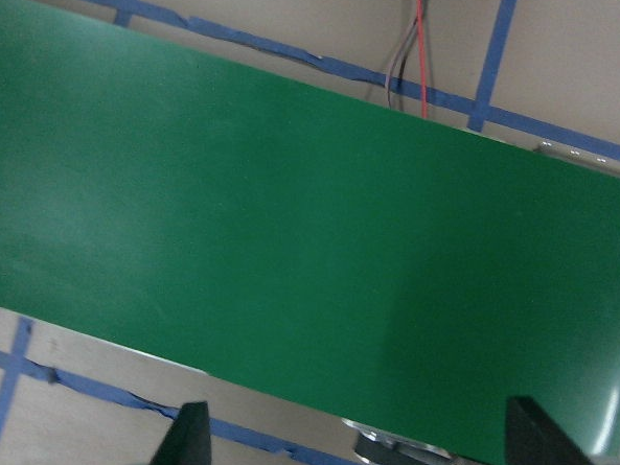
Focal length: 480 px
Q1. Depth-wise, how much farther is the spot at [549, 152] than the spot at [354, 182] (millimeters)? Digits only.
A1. 68

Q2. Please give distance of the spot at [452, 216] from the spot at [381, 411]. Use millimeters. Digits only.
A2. 100

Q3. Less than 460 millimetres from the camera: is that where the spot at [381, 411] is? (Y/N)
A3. Y

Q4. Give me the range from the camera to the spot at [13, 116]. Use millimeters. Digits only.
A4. 244

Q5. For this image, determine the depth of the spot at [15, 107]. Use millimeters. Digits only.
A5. 244

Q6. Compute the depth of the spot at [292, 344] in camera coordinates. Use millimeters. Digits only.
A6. 234

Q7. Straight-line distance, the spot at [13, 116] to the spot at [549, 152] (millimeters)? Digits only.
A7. 308

